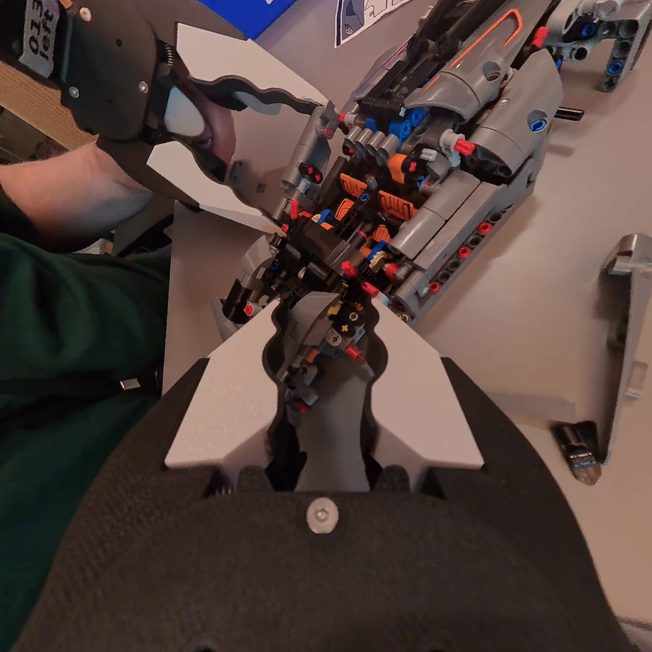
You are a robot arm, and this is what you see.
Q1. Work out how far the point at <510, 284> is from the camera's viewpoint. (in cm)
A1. That's 14.1 centimeters.

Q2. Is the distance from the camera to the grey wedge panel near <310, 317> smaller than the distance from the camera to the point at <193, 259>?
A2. Yes

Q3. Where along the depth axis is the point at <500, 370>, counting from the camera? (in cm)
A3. That's 13.3 centimeters.

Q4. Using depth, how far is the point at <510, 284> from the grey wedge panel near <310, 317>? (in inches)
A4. They're about 4.1 inches apart.

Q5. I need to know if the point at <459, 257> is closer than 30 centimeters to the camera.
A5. Yes

